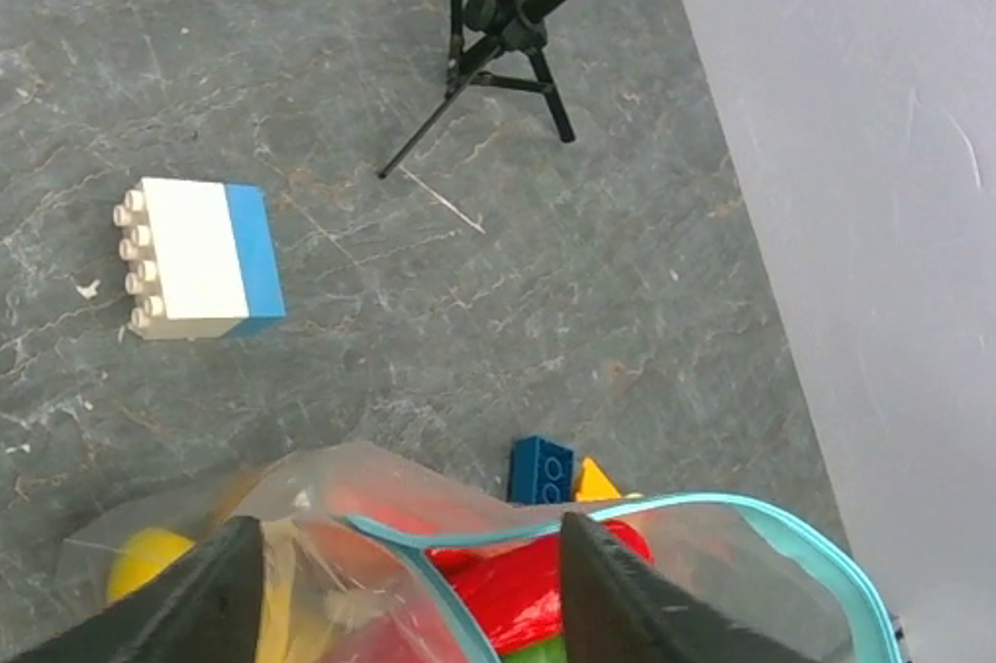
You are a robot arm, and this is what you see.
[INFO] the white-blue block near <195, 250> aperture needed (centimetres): 6
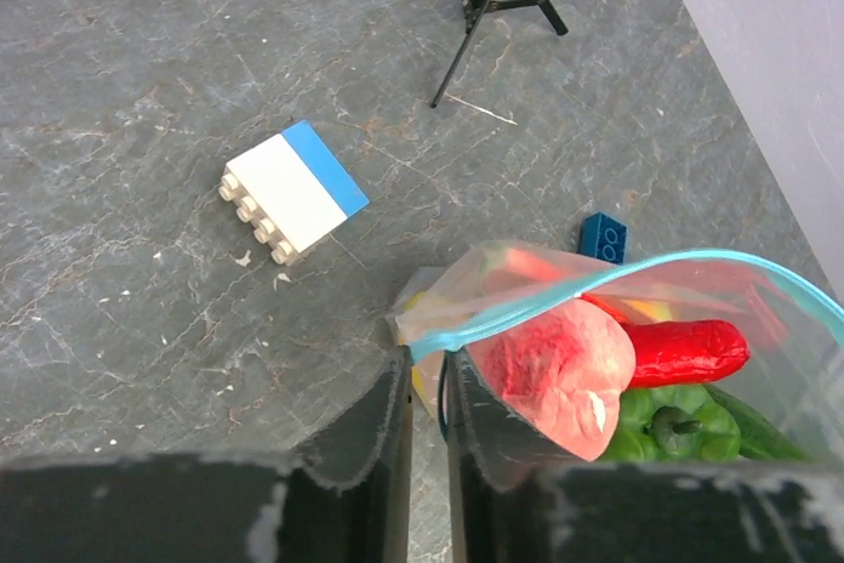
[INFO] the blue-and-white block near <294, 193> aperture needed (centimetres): 6
